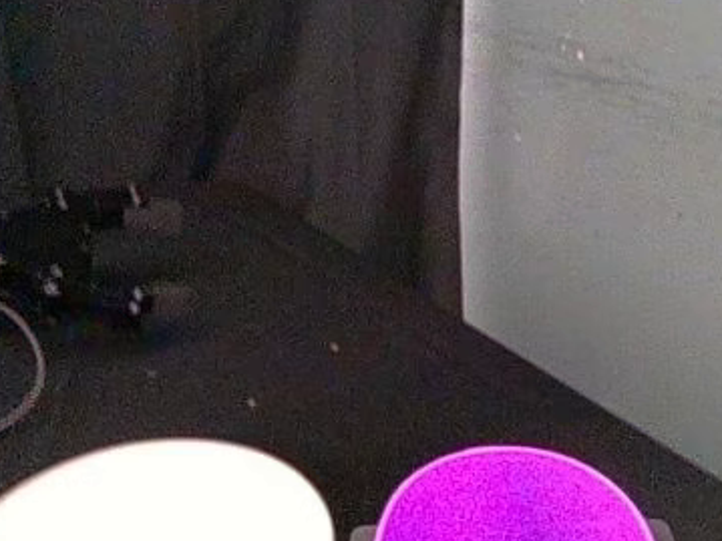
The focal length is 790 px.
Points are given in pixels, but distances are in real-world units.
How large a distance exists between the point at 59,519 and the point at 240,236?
49.9 cm

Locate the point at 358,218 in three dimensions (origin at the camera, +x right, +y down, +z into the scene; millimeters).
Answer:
(0, -69, 1049)

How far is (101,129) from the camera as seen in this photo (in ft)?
2.96

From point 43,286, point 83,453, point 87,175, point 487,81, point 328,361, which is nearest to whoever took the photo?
point 43,286

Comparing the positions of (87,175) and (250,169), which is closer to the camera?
(87,175)

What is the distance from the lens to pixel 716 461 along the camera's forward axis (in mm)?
815

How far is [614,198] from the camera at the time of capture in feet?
2.81

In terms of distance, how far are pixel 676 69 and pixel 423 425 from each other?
18.64 inches

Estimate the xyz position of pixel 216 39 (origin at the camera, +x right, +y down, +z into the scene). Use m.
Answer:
(-0.162, -0.264, 0.923)

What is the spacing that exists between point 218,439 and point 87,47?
53.3cm

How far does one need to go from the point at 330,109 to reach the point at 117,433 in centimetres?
61.0

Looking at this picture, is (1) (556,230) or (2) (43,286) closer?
(2) (43,286)

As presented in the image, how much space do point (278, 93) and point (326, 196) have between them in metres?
0.15

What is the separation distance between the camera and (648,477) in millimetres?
453

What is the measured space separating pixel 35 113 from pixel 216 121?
0.20 meters

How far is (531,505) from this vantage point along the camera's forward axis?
0.520ft

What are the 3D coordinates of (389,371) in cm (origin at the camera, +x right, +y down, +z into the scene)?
(2.1, 7.2, 56.9)

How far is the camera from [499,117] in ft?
3.25

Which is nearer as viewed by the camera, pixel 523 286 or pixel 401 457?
pixel 401 457

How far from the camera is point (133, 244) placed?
782 millimetres

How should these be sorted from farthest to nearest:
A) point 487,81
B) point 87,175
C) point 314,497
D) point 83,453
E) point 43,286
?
point 487,81
point 87,175
point 83,453
point 43,286
point 314,497

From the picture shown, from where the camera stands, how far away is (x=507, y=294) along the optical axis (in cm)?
105.4

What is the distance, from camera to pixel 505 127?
3.240 ft
